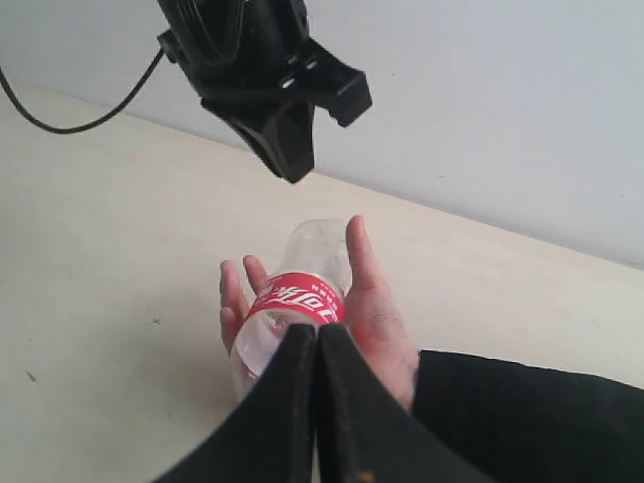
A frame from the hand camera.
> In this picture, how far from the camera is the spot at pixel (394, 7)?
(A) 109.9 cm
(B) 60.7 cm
(B) 60.7 cm
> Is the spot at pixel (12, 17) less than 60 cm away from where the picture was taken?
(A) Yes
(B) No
(B) No
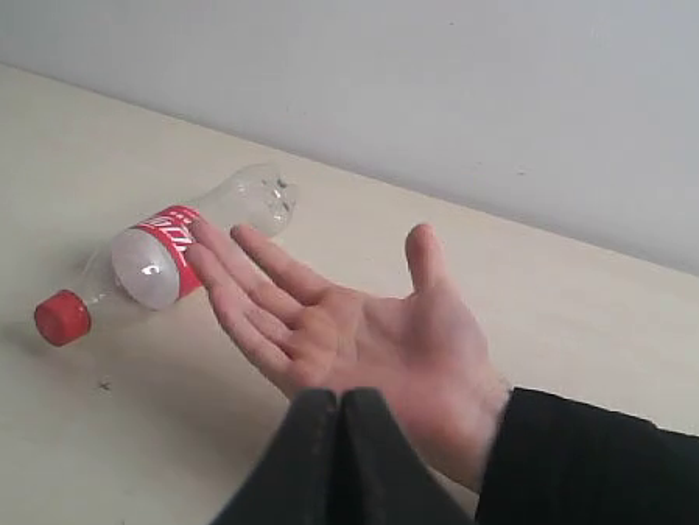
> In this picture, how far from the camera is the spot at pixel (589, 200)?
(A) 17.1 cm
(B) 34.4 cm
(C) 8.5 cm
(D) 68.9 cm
(D) 68.9 cm
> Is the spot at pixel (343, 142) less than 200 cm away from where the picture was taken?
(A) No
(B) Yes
(B) Yes
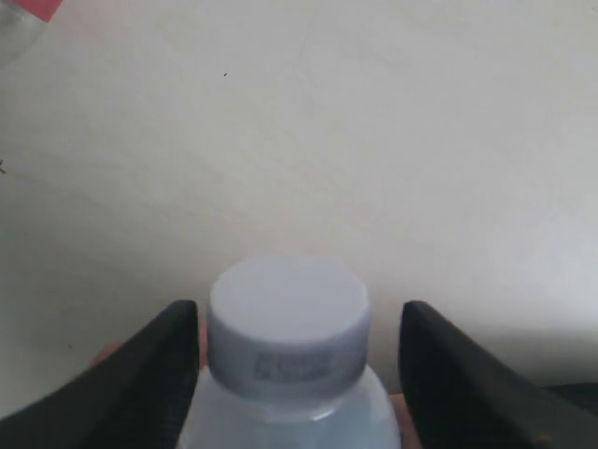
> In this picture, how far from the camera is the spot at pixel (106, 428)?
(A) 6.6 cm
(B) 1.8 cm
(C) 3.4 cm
(A) 6.6 cm
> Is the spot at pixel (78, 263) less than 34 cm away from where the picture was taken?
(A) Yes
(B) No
(A) Yes
